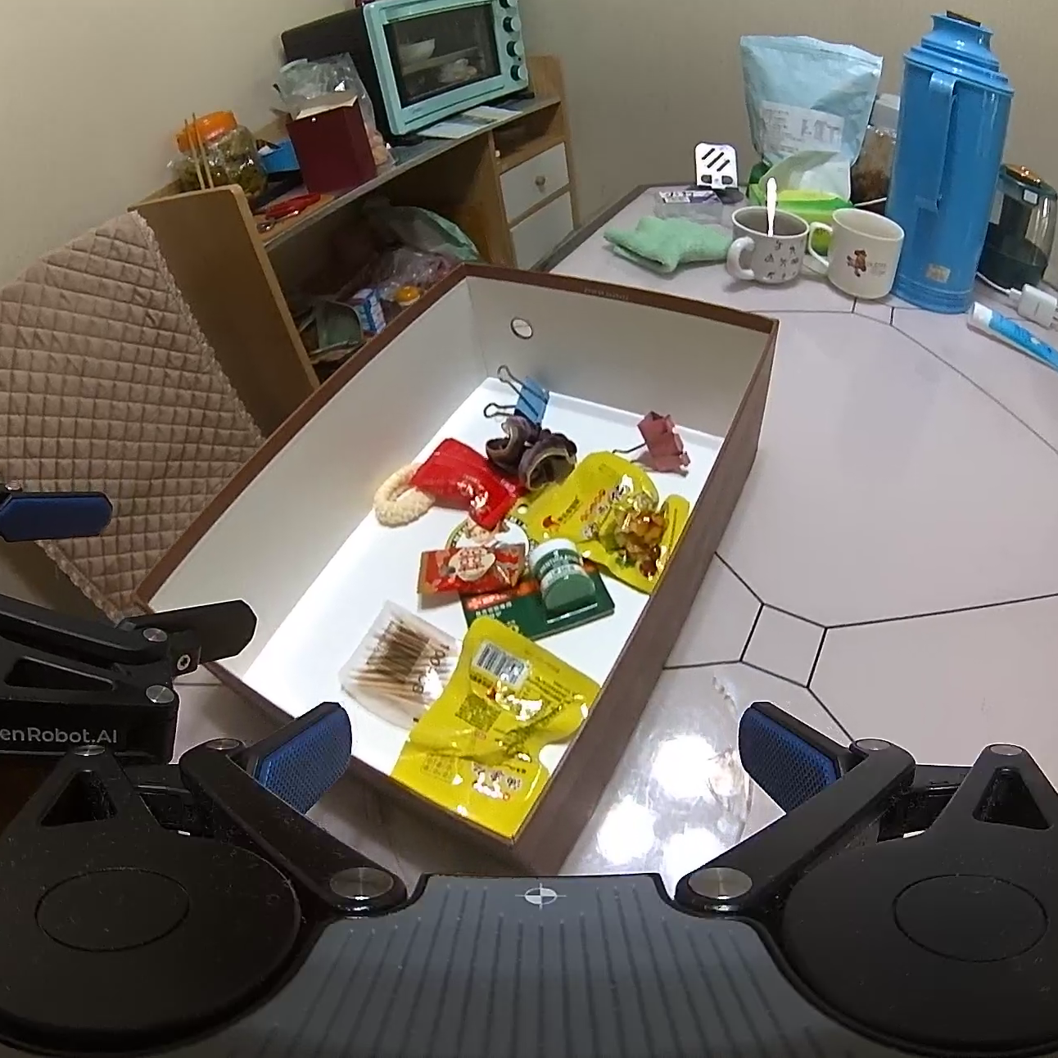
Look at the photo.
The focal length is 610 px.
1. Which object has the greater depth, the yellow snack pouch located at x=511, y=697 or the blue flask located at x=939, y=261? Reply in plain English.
Between the yellow snack pouch located at x=511, y=697 and the blue flask located at x=939, y=261, the one lying at greater depth is the blue flask.
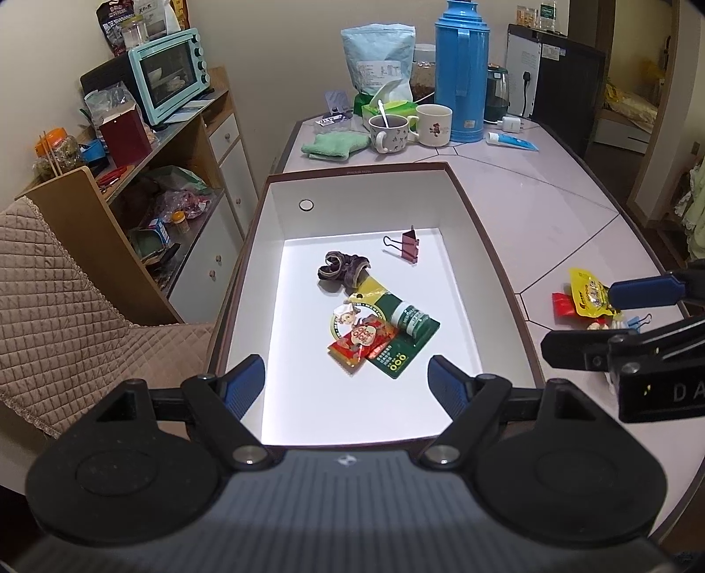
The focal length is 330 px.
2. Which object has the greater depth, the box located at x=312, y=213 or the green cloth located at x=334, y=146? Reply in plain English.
Between the box located at x=312, y=213 and the green cloth located at x=334, y=146, the one lying at greater depth is the green cloth.
